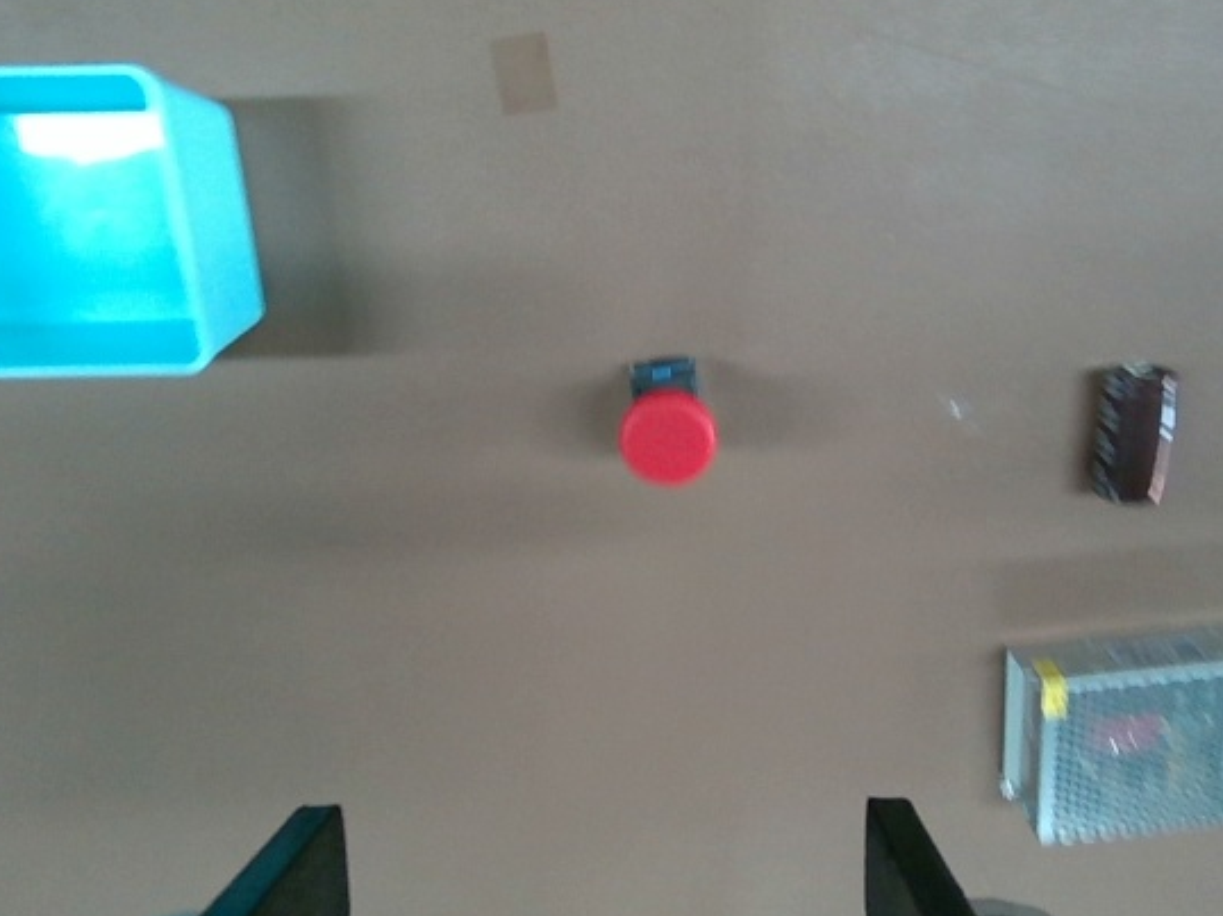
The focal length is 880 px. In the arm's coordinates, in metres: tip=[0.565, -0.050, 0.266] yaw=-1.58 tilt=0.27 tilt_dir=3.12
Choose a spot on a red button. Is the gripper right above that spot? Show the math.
Red button: at (667, 435)
Where the gripper would land: (641, 468)
Gap right in the picture ≈ 0.011 m
Gap up in the picture ≈ 0.014 m
Picture right, in the arm's axes = (cos(yaw), sin(yaw)) = (cos(-1.58), sin(-1.58)) = (-0.009, -1.000)
Picture up, in the arm's axes = (-sin(yaw), cos(yaw)) = (1.000, -0.009)
Move = gap right * picture right + gap up * picture up = 0.011 * (-0.009, -1.000) + 0.014 * (1.000, -0.009) = (0.014, -0.011) m
Target = tip + move = (0.565, -0.050) + (0.014, -0.011) = (0.579, -0.061) m
Length of the move = sqrt(0.014^2 + (-0.011)^2) = 0.018 m
Lined up (within 0.02 m)? 0.018 < 0.02, so yes
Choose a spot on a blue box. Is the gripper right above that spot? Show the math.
Blue box: at (92, 212)
Where the gripper would land: (641, 468)
Gap right in the picture ≈ -0.240 m
Gap up in the picture ≈ 0.099 m
Picture right, in the arm's axes = (cos(yaw), sin(yaw)) = (cos(-1.58), sin(-1.58)) = (-0.009, -1.000)
Picture up, in the arm's axes = (-sin(yaw), cos(yaw)) = (1.000, -0.009)
Move = gap right * picture right + gap up * picture up = -0.240 * (-0.009, -1.000) + 0.099 * (1.000, -0.009) = (0.101, 0.239) m
Target = tip + move = (0.565, -0.050) + (0.101, 0.239) = (0.666, 0.189) m
Length of the move = sqrt(0.101^2 + 0.239^2) = 0.259 m
Lined up (within 0.02 m)? 0.259 >= 0.02, so no
